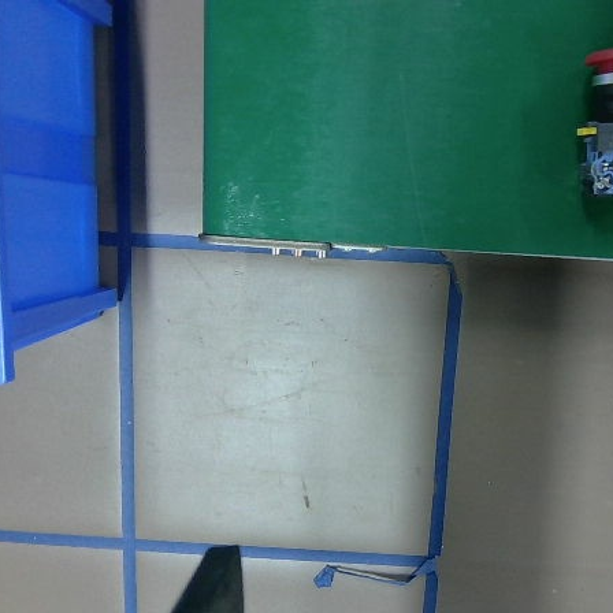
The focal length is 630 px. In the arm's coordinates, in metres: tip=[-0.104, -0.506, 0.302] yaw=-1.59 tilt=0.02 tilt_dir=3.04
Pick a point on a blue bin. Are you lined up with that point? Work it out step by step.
Blue bin: at (28, 116)
Going straight down, the gripper lands at: (413, 350)
Gap right in the image ≈ -0.214 m
Gap up in the image ≈ 0.153 m
Image right, in the arm's axes = (cos(yaw), sin(yaw)) = (cos(-1.59), sin(-1.59)) = (-0.019, -1.000)
Image up, in the arm's axes = (-sin(yaw), cos(yaw)) = (1.000, -0.019)
Move = gap right · image right + gap up · image up = -0.214 · (-0.019, -1.000) + 0.153 · (1.000, -0.019) = (0.157, 0.211) m
New position = tip + move = (-0.104, -0.506) + (0.157, 0.211) = (0.053, -0.295) m
Length of the move = √(0.157² + 0.211²) = 0.263 m
Lined up (within 0.02 m)? 0.263 ≥ 0.02, so no
